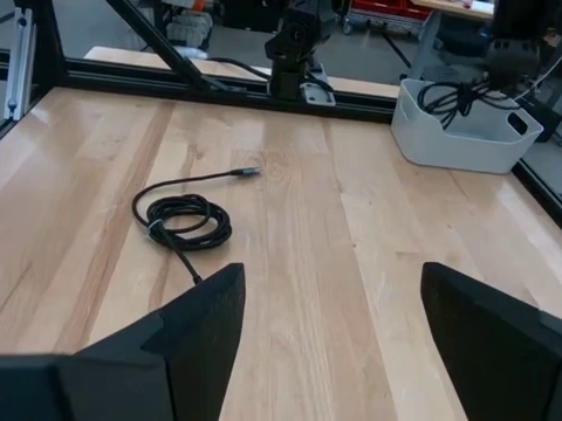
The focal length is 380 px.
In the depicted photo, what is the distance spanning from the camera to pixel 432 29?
2.380 meters

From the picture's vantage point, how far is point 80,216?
38.1cm

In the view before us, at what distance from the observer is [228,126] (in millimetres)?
554

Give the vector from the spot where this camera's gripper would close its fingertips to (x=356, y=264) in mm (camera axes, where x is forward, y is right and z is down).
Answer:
(274, 63, 37)

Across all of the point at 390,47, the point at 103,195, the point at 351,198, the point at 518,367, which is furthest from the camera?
the point at 390,47

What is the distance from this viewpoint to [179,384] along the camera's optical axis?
6.3 centimetres

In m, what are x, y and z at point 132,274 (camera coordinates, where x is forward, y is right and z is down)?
(0.339, -0.131, 0.057)

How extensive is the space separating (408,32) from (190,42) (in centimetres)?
228.3

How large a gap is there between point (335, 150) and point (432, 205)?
157 millimetres

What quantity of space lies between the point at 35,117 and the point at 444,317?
571 mm

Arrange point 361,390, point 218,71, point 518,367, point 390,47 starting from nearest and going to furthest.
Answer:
1. point 518,367
2. point 361,390
3. point 218,71
4. point 390,47

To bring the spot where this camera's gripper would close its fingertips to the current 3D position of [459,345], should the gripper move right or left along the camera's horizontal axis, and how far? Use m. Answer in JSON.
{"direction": "right", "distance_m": 0.026}

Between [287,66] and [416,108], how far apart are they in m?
0.209

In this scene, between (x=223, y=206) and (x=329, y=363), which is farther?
(x=223, y=206)

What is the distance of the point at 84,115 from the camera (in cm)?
52.7

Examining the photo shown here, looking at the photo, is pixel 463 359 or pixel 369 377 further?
pixel 369 377

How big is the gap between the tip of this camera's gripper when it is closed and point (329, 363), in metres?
0.217

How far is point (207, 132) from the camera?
0.535m

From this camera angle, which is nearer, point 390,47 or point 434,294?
point 434,294

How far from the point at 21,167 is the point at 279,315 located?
0.332 meters

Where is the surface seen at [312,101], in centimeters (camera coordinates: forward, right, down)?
(61.5, 5.1, -17.8)

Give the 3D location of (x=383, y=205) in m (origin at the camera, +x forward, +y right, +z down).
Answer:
(0.464, 0.127, -0.006)

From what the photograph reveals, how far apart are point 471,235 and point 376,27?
12.513 feet

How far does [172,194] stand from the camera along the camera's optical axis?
16.76 inches

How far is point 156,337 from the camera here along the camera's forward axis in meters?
0.064

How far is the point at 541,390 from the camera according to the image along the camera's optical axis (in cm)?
5.9

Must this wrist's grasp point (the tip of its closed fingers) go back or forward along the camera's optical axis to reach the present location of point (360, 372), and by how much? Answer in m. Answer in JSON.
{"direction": "forward", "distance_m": 0.187}
